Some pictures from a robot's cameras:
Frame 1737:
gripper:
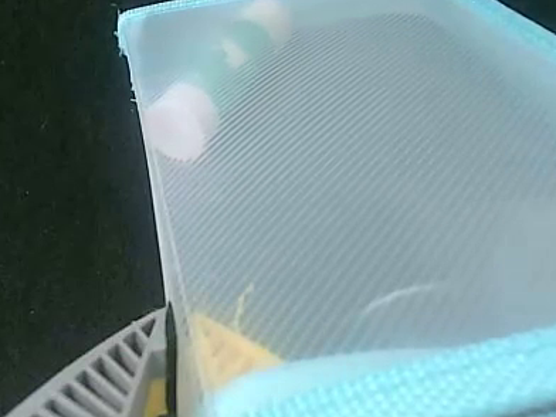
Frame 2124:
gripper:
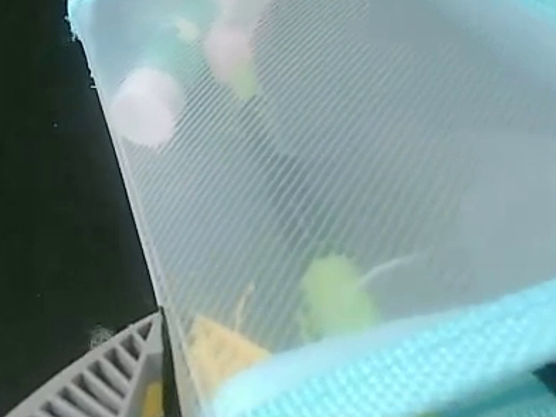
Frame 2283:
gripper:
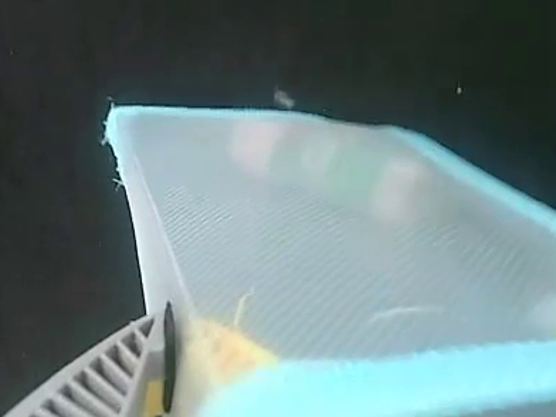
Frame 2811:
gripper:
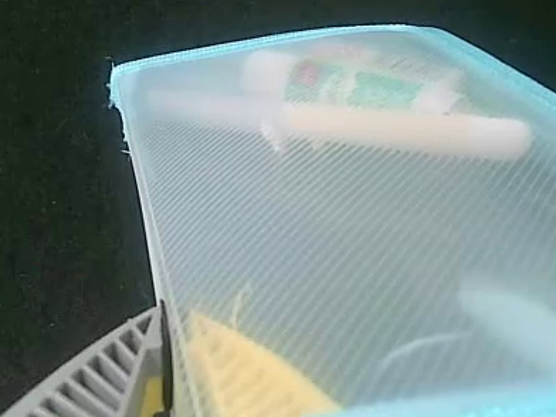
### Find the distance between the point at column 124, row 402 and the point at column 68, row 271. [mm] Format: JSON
{"value_mm": 139}

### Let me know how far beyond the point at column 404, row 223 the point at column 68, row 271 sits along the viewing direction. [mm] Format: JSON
{"value_mm": 31}

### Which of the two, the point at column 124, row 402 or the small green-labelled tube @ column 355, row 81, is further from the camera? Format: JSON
{"value": "small green-labelled tube @ column 355, row 81"}

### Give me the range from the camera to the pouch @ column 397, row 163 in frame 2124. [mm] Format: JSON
{"value_mm": 200}

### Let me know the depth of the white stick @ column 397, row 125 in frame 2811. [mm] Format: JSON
{"value_mm": 226}

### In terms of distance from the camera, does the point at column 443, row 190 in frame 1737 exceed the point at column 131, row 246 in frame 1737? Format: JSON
{"value": false}

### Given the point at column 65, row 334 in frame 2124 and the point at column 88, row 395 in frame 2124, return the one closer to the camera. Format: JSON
{"value": "point at column 88, row 395 in frame 2124"}

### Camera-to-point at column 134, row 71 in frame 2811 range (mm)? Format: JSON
{"value_mm": 242}

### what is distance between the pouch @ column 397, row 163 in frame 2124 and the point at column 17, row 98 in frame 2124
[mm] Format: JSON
{"value_mm": 149}

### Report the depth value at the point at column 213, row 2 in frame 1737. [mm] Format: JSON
{"value_mm": 259}

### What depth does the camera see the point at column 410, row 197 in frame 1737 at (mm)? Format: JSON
{"value_mm": 187}

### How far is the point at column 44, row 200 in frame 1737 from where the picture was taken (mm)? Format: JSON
{"value_mm": 253}

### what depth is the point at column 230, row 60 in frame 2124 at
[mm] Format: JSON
{"value_mm": 231}

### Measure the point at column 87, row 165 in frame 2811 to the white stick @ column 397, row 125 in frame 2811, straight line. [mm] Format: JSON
{"value_mm": 114}

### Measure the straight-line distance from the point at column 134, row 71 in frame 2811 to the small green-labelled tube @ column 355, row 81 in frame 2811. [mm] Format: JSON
{"value_mm": 82}

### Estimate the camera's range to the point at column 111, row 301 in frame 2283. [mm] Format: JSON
{"value_mm": 260}

